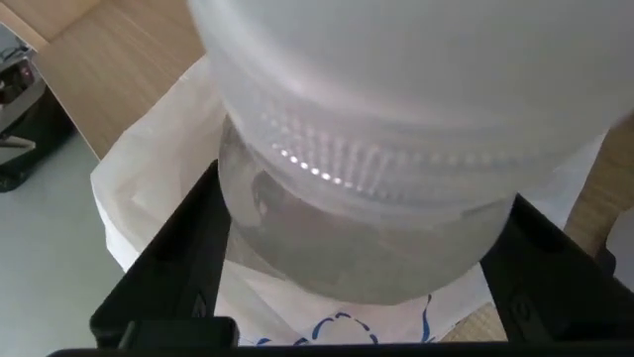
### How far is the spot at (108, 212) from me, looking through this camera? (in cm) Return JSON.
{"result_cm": 19.5}

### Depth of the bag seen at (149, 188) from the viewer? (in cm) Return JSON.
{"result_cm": 21.7}

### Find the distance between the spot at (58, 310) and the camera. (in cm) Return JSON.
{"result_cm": 98.2}

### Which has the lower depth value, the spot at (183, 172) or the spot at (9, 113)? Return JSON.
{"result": "spot at (183, 172)"}

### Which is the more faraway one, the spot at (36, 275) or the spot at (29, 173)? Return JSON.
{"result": "spot at (29, 173)"}

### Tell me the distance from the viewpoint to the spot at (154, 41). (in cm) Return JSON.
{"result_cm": 37.9}

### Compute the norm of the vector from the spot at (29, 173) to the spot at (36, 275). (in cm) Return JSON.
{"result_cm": 47.2}

